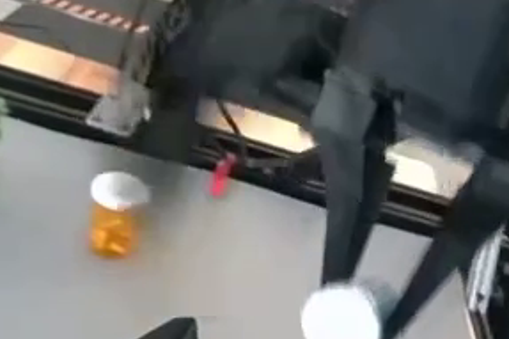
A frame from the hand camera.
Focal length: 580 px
Input: So between the orange bottle and the round white cap at [339, 311], which one is the smaller item in reality?
1. the orange bottle
2. the round white cap
Output: 2
Input: Move the round white cap at [339, 311], not the camera: which way, horizontally, gets it centred in the image?
1. right
2. left
Output: 2
Input: To get to the round white cap at [339, 311], does the orange bottle need to travel up or down in the frame?
1. up
2. down
Output: 2
Input: Determine if the orange bottle sits right or left of the round white cap at [339, 311] in the picture.
1. right
2. left
Output: 2
Input: Is the round white cap at [339, 311] farther from the camera than the orange bottle? Choose farther if so, closer if not.
1. farther
2. closer
Output: 2
